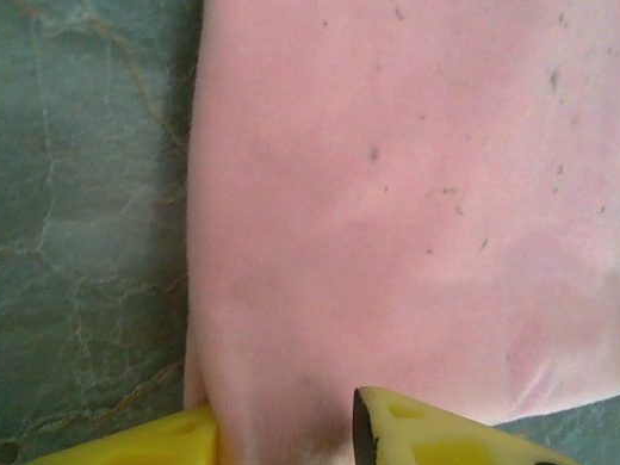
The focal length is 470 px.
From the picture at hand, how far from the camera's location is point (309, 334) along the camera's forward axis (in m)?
0.10

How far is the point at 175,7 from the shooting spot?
0.09 m

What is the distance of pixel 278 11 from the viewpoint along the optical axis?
0.298 ft

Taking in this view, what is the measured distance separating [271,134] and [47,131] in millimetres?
40

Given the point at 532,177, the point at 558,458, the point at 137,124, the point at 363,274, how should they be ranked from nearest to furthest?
the point at 558,458 → the point at 137,124 → the point at 363,274 → the point at 532,177

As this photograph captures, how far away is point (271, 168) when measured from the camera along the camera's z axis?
9.2cm

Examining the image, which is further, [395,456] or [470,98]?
[470,98]

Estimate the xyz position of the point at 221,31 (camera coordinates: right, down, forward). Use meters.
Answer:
(-0.016, -0.037, 0.085)

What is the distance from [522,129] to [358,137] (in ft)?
0.20

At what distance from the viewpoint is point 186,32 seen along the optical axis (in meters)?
0.09

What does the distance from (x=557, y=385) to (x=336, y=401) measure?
9.4 centimetres

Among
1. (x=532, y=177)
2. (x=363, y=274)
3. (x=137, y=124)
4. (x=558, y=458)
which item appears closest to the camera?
(x=558, y=458)

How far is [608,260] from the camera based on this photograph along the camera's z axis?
17.9cm

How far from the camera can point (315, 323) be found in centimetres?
10.1

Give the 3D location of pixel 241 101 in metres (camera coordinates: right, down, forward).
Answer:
(-0.013, -0.024, 0.088)

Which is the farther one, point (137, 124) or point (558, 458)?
point (137, 124)

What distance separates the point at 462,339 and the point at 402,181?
1.93 inches

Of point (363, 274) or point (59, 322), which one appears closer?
point (59, 322)

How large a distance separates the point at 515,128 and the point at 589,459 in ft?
0.55

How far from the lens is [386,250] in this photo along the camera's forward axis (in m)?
0.11

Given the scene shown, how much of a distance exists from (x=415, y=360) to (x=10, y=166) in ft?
0.33

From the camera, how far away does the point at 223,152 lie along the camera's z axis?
0.09 m

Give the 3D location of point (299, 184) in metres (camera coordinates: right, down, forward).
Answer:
(-0.002, -0.010, 0.097)
